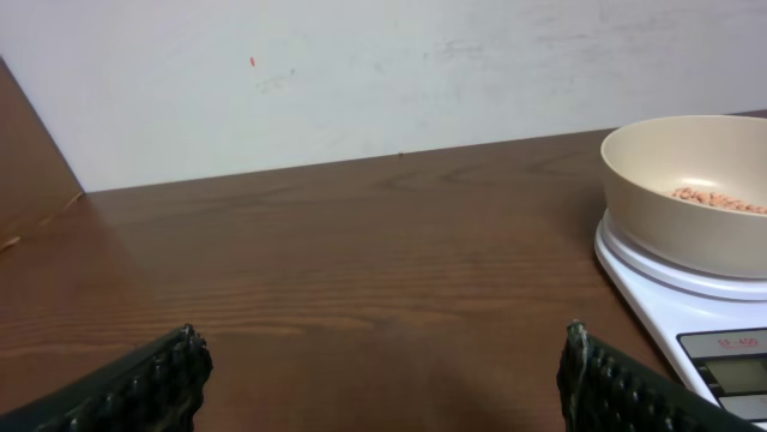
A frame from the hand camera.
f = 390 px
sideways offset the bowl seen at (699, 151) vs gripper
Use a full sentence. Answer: In the left-right direction, the bowl seen at (699, 151) is displaced from the claw by 0.27 metres right.
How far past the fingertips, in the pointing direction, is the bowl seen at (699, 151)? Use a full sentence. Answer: The axial distance from the jaws to the bowl seen at (699, 151) is 0.26 metres.
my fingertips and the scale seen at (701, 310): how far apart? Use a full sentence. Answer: Measured at the fingertips, my distance to the scale seen at (701, 310) is 0.27 metres.
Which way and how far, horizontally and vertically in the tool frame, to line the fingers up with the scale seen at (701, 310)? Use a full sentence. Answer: To line the gripper up with the scale seen at (701, 310) in its own frame, it should move 0.21 metres right and 0.10 metres down.
